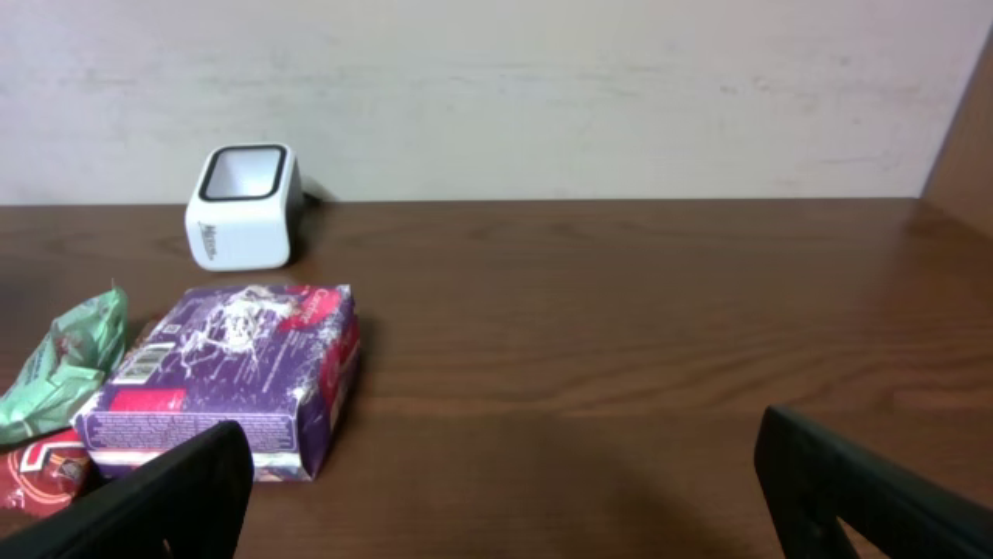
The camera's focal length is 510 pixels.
Estimate the offset from the camera to the green packet in cm, expressed along x right, y down, z forward.
Answer: (-26.3, 5.1, 31.3)
